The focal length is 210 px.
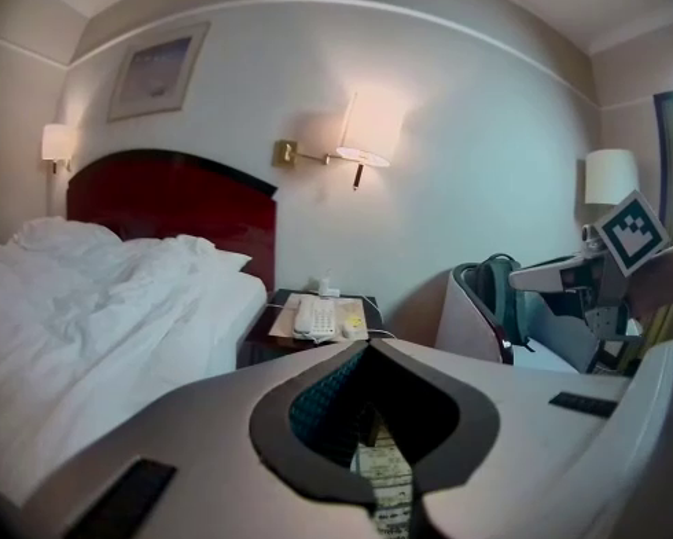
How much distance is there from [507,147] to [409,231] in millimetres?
804

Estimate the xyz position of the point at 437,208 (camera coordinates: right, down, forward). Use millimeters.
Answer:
(522, -309, 959)

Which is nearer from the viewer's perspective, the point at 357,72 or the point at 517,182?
the point at 357,72

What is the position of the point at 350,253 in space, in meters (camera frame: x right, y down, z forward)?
(0.072, -0.079, 1.050)

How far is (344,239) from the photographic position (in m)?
1.028

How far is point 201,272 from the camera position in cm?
70.0

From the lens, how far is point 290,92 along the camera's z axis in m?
0.797

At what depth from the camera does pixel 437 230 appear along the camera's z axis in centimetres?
99.7

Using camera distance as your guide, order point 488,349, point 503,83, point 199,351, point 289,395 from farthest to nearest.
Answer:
point 503,83 > point 488,349 > point 199,351 > point 289,395

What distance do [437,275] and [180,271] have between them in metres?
1.176

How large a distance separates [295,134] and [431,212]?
794 millimetres

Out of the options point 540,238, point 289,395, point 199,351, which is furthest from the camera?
point 540,238

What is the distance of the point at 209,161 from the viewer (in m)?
0.902

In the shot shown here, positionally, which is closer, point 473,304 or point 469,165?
point 473,304

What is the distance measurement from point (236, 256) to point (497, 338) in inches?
44.06

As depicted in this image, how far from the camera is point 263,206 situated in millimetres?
969

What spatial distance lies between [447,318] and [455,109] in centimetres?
111.0

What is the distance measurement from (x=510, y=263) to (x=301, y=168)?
114.4cm

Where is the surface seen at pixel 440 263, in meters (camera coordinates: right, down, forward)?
(0.568, -0.022, 1.057)

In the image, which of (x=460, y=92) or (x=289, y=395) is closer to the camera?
(x=289, y=395)

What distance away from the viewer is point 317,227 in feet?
3.320

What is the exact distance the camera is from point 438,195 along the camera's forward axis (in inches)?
36.97

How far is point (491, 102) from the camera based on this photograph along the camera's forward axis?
0.740 meters
